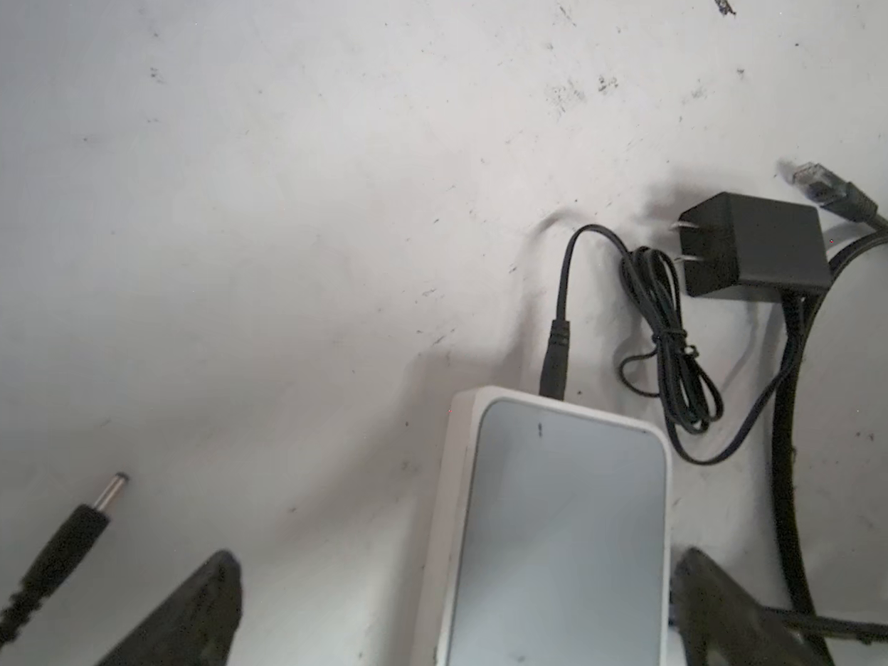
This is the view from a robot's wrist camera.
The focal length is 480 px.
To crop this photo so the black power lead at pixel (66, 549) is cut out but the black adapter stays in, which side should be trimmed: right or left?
left
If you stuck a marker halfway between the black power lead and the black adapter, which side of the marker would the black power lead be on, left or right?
left
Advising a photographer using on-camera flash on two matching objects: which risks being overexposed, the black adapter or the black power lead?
the black power lead
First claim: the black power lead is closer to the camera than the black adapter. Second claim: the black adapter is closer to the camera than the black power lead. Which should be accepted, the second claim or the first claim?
the first claim
